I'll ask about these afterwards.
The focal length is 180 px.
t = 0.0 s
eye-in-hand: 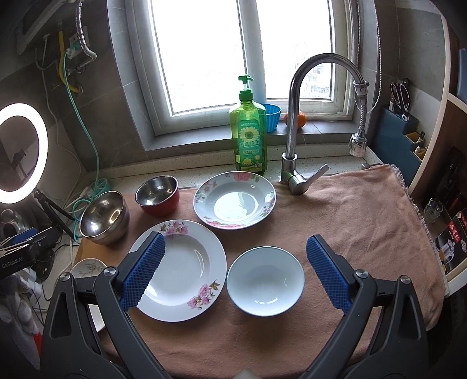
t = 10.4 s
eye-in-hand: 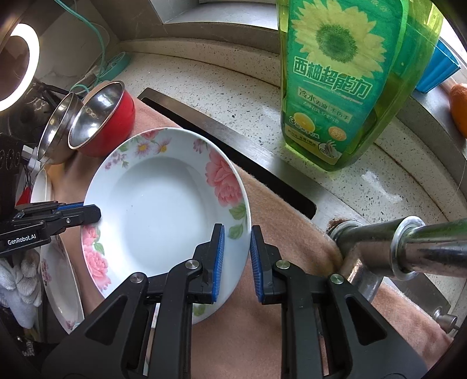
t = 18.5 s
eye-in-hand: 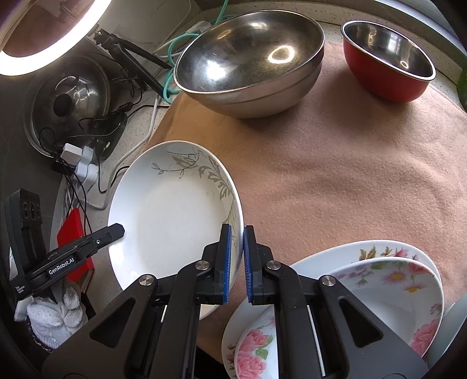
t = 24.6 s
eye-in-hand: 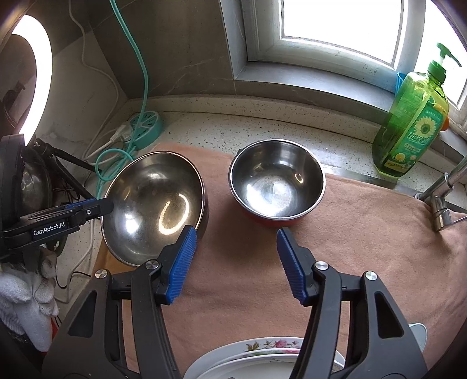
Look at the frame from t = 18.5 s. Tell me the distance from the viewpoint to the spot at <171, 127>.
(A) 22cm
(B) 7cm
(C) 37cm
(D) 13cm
A
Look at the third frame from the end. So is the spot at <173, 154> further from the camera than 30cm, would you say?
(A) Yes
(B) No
B
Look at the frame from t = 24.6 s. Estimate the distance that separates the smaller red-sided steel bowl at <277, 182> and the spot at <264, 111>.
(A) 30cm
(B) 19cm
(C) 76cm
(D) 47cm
B
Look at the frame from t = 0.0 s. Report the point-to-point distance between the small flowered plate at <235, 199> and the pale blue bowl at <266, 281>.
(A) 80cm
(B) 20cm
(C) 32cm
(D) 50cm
B
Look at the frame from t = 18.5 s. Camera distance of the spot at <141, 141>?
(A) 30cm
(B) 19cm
A
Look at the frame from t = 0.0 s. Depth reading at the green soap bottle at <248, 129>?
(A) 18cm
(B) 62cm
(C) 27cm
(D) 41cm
D
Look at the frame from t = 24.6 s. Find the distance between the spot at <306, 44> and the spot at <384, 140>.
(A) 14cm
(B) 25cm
B
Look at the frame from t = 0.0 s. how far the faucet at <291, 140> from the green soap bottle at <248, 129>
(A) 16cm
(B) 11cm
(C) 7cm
B
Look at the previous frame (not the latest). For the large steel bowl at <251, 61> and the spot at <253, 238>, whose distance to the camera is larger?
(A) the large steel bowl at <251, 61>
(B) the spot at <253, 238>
A
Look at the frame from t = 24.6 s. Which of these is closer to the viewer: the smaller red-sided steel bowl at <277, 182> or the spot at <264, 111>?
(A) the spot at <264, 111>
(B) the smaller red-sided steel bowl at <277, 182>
B
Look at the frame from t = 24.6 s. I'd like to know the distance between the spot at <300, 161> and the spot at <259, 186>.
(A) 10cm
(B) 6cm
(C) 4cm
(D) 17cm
B
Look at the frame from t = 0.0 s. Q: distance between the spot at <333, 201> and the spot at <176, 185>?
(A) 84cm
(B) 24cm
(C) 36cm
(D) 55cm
C
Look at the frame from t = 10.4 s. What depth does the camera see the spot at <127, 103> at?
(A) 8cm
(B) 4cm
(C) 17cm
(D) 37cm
C
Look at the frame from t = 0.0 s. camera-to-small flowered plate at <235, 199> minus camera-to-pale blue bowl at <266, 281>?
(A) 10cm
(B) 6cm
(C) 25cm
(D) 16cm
D
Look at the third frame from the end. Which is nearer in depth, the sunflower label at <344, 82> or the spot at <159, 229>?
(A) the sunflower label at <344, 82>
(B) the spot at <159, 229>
A
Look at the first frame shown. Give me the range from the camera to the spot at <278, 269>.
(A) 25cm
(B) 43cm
A
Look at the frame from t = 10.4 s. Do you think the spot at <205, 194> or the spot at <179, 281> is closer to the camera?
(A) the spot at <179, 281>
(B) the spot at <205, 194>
A
